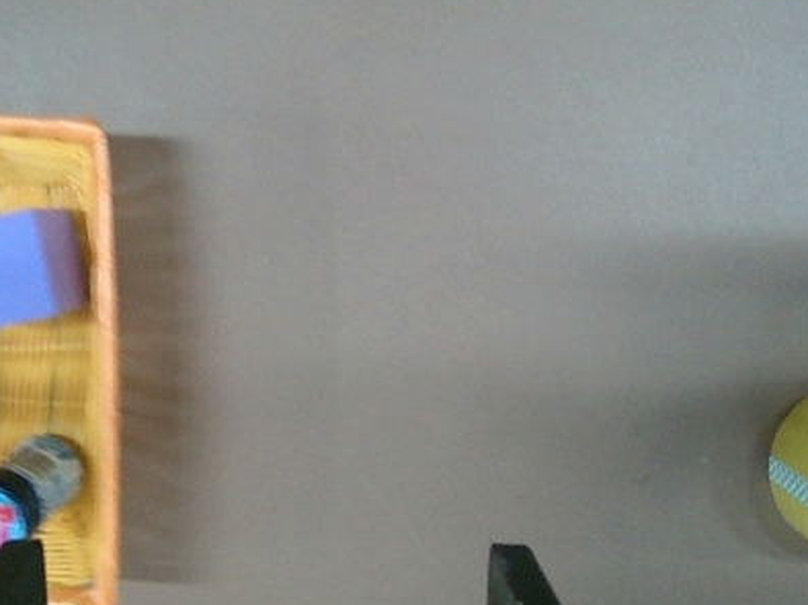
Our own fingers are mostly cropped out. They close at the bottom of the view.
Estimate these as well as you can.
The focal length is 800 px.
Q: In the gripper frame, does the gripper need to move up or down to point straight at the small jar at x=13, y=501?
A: down
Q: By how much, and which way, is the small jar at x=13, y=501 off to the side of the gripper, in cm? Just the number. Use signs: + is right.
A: -15.4
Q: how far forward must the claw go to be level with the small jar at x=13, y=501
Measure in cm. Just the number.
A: 25.8
